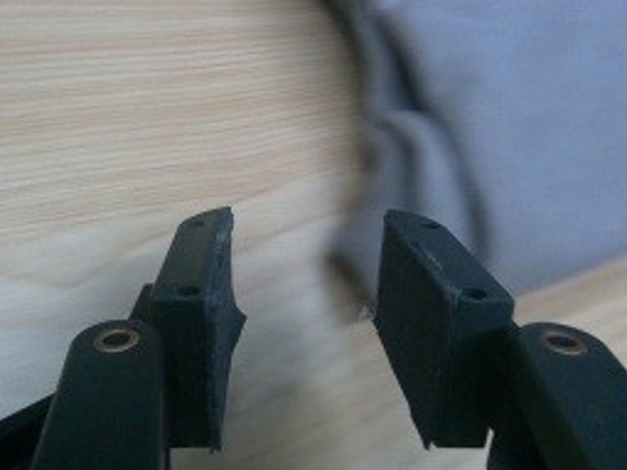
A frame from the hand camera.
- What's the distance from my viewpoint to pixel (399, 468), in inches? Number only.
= 4.6
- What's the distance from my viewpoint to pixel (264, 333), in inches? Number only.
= 4.9
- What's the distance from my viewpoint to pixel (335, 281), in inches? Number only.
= 5.4
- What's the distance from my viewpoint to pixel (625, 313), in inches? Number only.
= 6.2
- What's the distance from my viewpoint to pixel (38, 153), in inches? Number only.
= 5.3
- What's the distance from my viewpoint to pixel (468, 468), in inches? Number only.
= 4.8
